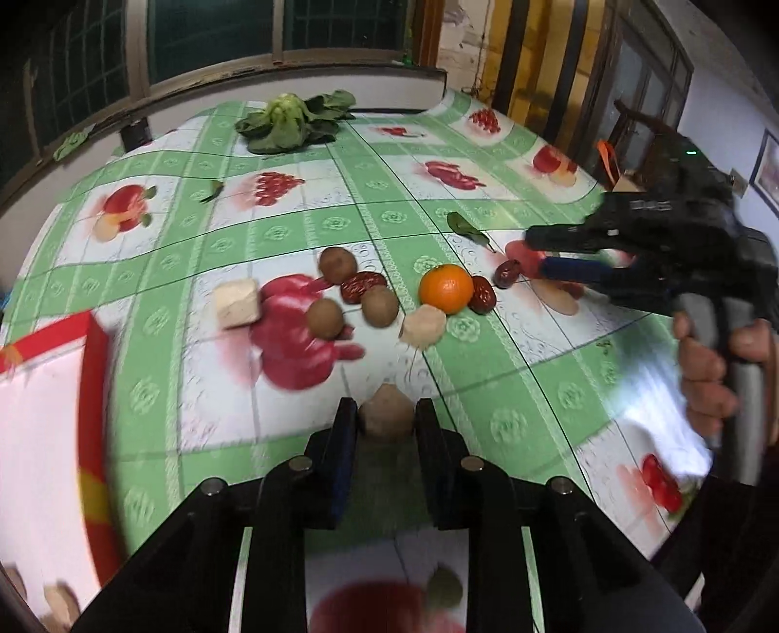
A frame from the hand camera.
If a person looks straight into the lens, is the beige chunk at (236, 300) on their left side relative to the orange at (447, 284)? No.
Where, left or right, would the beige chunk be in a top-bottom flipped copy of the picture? Left.
